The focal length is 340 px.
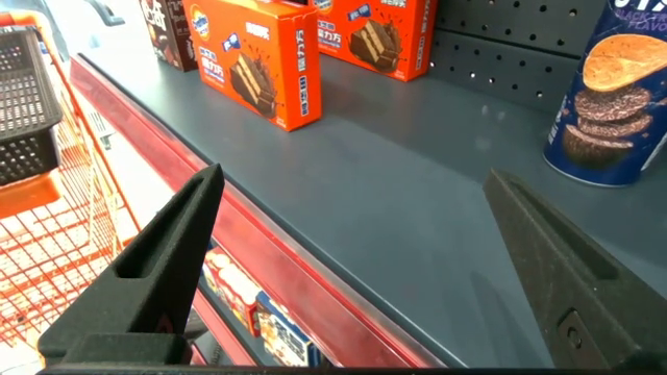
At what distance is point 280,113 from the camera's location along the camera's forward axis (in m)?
0.305

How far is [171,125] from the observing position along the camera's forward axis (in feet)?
1.066

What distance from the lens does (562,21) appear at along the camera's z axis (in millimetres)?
310

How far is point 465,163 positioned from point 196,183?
0.751 feet

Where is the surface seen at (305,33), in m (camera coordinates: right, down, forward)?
(-0.020, -0.120, 0.272)

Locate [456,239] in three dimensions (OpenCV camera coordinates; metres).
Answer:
(0.079, 0.034, 0.218)

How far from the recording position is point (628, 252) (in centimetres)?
21.1

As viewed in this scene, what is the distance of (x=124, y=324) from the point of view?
2.57 inches

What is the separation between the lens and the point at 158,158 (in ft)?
1.082

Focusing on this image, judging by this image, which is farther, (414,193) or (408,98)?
(408,98)

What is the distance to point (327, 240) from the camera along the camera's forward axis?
8.52 inches

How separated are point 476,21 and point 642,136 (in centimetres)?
19.7

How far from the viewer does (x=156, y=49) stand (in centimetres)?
44.8

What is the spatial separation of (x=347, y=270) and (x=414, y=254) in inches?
1.67

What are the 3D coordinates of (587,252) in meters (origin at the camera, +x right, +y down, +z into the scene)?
(0.064, 0.017, 0.086)

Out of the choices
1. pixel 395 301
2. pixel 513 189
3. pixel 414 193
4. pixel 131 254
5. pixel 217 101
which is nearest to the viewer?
pixel 131 254

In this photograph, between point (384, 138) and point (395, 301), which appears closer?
point (395, 301)

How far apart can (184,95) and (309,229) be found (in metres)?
0.245

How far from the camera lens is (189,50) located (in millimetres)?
418

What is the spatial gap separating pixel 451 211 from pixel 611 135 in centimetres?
12.4

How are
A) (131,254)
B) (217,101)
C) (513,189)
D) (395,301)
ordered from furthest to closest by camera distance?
(217,101) > (395,301) > (513,189) > (131,254)

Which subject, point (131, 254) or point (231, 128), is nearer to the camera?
point (131, 254)
